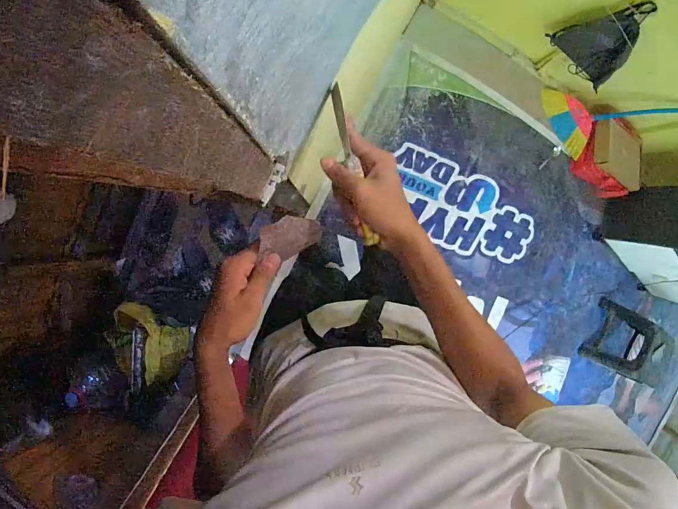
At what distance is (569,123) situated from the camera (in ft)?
5.080

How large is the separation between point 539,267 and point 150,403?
187.1 cm

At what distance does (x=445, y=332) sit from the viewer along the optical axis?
41.0cm

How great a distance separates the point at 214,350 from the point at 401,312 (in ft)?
0.921

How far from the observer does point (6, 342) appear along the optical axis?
104.0 cm

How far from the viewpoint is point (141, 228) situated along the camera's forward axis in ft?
4.457

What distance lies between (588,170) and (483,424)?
188.3 cm

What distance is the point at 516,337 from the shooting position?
1.745 meters

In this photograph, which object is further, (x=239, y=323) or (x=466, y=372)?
(x=466, y=372)

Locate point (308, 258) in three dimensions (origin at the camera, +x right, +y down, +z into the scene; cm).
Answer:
(-12.4, 1.7, 147.7)

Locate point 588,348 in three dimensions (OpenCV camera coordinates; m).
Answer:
(1.492, 0.525, 1.739)

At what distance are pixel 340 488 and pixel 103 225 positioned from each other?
57.67 inches

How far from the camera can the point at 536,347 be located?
5.651 ft

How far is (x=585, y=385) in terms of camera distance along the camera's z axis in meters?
1.767

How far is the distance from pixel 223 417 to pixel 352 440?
0.633 feet

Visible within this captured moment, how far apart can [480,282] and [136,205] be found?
5.193ft

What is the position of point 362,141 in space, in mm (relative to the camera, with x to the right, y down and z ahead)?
(28, -129, 402)

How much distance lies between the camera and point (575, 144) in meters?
1.567

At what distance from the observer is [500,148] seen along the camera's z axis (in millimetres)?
1577
